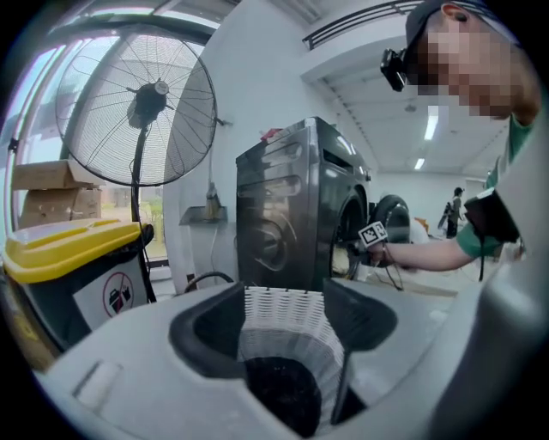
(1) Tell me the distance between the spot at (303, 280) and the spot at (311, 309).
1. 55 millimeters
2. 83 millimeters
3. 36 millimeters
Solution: 2
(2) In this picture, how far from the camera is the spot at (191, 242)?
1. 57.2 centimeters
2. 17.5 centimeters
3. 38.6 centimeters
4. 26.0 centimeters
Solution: 1
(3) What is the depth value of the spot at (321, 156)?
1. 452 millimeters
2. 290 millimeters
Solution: 2
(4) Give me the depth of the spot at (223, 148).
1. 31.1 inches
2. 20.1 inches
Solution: 1
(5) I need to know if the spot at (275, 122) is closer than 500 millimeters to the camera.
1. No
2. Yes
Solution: 1
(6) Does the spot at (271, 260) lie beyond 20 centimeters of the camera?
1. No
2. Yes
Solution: 2
